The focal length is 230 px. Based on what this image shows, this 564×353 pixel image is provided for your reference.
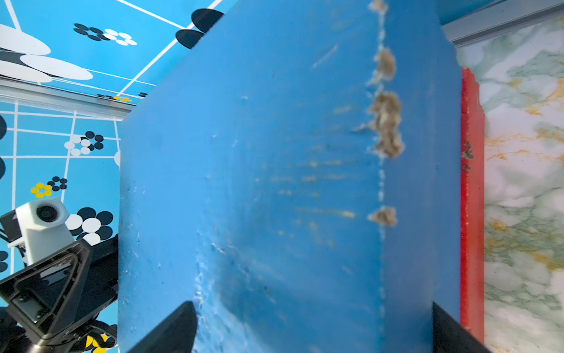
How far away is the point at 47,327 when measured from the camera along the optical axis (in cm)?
23.1

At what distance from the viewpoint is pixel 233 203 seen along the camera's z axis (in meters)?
0.10

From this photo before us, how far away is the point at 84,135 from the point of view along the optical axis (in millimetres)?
619

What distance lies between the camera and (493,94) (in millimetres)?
204

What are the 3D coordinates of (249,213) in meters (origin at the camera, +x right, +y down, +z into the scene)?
(-0.012, 0.014, 0.090)

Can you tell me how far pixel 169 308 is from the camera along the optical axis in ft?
0.52

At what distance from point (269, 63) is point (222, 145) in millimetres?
42

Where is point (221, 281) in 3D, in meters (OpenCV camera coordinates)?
(-0.027, 0.045, 0.107)

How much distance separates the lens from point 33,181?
565 mm

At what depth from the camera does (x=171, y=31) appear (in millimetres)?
328

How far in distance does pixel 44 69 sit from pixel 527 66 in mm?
723

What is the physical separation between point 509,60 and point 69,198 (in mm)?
842

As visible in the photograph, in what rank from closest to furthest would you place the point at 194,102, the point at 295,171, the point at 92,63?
the point at 295,171 < the point at 194,102 < the point at 92,63

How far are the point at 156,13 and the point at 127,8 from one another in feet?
0.10

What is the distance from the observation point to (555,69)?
0.574ft

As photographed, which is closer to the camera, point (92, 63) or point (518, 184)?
point (518, 184)

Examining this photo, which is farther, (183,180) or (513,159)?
(513,159)

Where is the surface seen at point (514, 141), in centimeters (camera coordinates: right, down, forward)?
(21.2, -3.0, 19.2)

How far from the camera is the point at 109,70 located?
45.4 centimetres

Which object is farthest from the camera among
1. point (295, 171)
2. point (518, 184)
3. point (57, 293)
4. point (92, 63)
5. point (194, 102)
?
point (92, 63)

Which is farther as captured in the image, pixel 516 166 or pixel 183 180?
pixel 516 166

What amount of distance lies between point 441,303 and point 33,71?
70.5 cm

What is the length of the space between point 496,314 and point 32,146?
2.805ft
